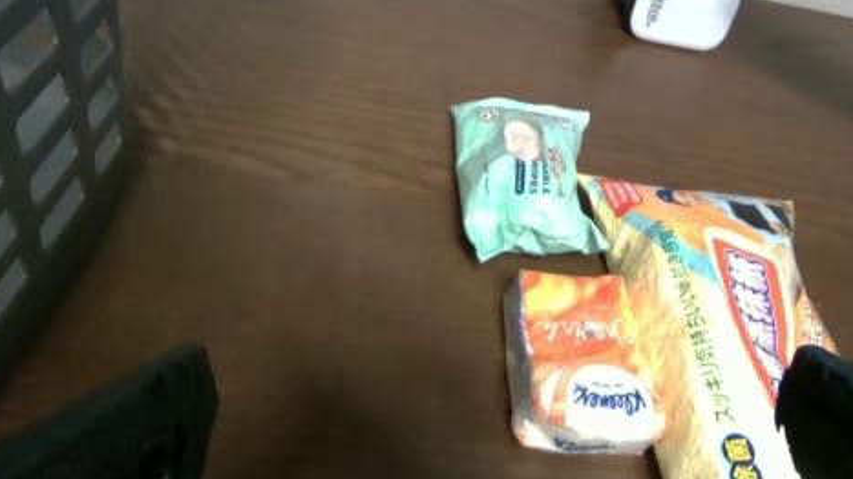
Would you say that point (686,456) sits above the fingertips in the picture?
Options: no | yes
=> no
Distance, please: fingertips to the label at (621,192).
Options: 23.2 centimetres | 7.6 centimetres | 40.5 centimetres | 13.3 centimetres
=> 23.2 centimetres
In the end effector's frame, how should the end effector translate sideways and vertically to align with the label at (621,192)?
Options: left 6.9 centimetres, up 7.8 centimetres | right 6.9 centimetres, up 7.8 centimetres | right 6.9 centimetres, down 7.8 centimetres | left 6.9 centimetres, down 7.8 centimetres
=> right 6.9 centimetres, down 7.8 centimetres
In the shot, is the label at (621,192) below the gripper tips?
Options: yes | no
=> no
